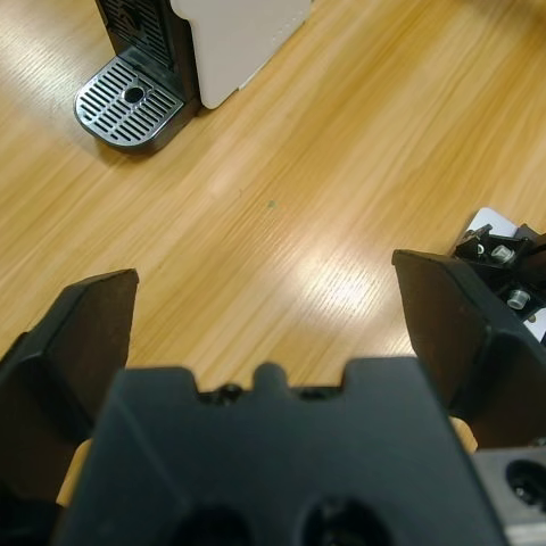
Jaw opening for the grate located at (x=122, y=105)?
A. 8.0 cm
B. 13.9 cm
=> A. 8.0 cm
